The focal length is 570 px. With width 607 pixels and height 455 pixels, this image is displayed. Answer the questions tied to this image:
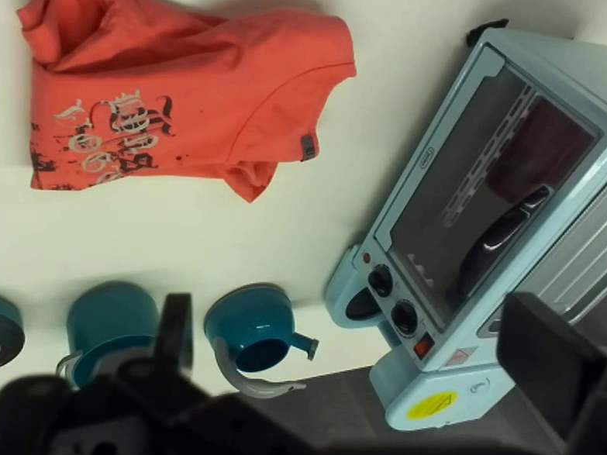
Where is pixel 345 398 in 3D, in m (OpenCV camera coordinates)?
(0.096, 0.406, 1.358)

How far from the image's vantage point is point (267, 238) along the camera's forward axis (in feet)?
2.243

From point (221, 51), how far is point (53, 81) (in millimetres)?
127

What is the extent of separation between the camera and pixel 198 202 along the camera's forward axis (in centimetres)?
59.5

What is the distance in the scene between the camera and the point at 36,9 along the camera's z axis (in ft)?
1.228

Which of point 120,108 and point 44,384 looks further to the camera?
point 120,108

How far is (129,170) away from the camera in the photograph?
491 millimetres

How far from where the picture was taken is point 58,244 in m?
0.553

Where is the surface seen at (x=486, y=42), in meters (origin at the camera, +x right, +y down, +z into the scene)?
(0.169, -0.173, 0.564)

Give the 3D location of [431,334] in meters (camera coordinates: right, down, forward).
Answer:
(0.133, 0.114, 0.621)

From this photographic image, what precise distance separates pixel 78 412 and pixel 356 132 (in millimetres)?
544

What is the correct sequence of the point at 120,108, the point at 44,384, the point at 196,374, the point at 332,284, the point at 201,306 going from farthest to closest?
the point at 196,374 > the point at 332,284 > the point at 201,306 > the point at 120,108 > the point at 44,384

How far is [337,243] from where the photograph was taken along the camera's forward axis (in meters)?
0.746

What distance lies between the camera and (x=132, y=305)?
612 mm

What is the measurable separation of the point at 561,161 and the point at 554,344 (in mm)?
402

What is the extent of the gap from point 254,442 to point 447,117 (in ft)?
1.852

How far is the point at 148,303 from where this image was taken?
63.5cm

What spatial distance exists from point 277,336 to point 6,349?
0.321 metres

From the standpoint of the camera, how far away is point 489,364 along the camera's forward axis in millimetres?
670

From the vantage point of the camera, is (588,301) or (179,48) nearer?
(179,48)

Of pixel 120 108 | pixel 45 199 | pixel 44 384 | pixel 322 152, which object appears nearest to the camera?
pixel 44 384

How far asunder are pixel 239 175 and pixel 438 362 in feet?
0.953

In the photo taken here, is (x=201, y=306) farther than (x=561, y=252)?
Yes
